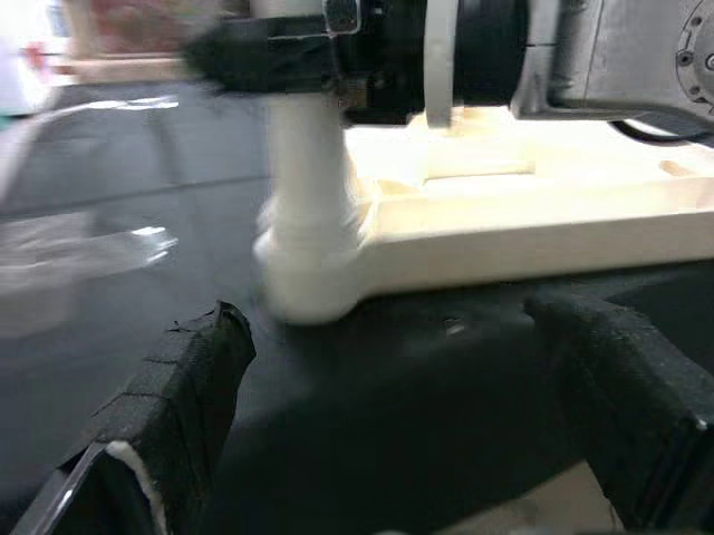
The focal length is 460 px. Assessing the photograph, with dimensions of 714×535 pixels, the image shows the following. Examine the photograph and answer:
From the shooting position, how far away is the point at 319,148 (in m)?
0.209

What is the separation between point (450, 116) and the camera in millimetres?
161

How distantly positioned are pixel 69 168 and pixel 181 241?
206 mm

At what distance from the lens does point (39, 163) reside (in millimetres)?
448

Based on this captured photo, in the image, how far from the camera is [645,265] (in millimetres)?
306

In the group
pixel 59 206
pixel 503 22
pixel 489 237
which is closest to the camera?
pixel 503 22

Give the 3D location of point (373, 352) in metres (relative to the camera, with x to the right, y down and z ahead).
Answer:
(0.008, 0.045, 0.236)

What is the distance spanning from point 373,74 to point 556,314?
4.25 inches

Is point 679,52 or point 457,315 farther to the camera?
point 457,315

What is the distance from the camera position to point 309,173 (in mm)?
218

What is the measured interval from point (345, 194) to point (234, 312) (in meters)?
0.147

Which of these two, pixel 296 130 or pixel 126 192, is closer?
pixel 296 130

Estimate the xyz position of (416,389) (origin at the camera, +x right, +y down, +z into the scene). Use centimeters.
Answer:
(2.9, 6.1, 22.3)

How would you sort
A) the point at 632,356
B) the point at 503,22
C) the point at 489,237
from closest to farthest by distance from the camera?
1. the point at 632,356
2. the point at 503,22
3. the point at 489,237

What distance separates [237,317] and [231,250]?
231 mm

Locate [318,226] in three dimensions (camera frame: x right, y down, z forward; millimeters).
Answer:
(-20, -20, 233)

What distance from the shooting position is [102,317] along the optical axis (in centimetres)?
25.5

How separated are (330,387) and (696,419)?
6.82 inches

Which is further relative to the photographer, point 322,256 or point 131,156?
point 131,156

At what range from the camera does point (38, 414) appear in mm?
201

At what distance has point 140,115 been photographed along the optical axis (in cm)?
60.0

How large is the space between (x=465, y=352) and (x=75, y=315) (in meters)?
0.219

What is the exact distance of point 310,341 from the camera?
23.9cm
